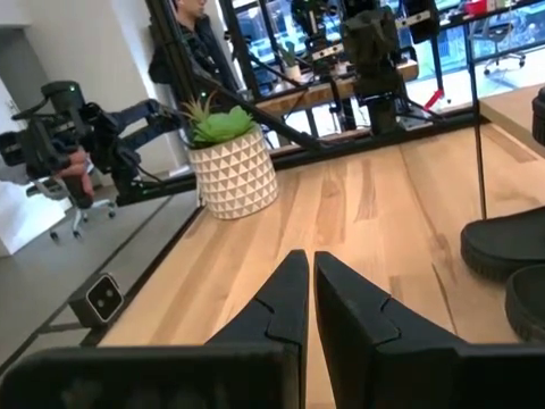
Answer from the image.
From where this photo was taken, how far away is point column 355, row 136? In centimeters, please. 77.6
What's the distance from my viewpoint to point column 336, row 144? In centimeters, please. 75.2
Where along the depth axis is point column 439, row 282, counting from the camera? In centimeters, please. 33.4
Depth-wise, how much farther is point column 199, row 138 than point column 435, row 197? In centimeters, please. 11.6
Tell me the distance between point column 336, row 144 and point column 199, row 138. In centimeters, please. 29.6
Is point column 181, row 263 more than 30 centimeters from where the picture was taken? Yes.
